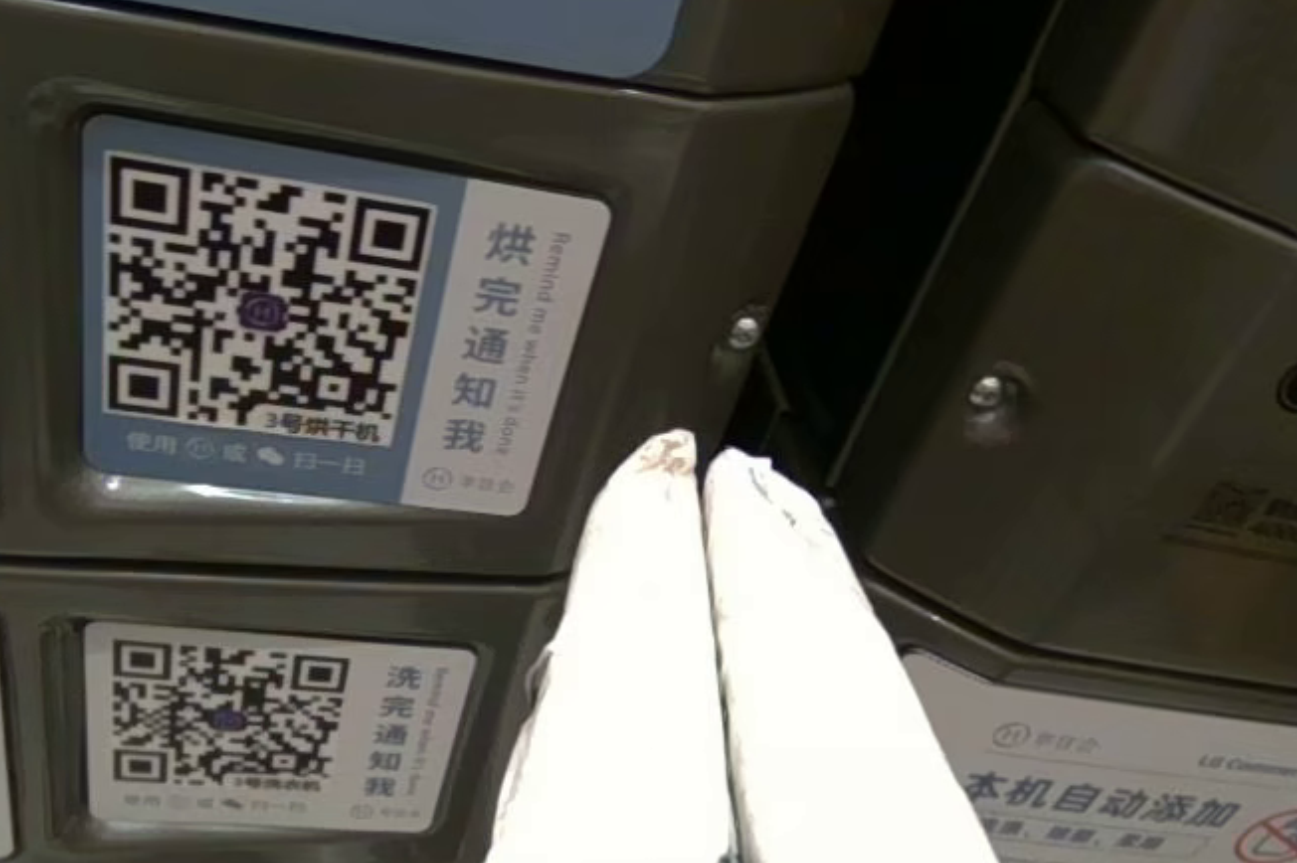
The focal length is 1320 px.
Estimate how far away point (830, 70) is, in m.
0.26
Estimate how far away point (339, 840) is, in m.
0.41
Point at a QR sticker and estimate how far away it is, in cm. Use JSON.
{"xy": [265, 271], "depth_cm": 25.8}
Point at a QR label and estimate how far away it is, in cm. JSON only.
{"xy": [265, 728], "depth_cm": 36.0}
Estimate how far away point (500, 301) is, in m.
0.27
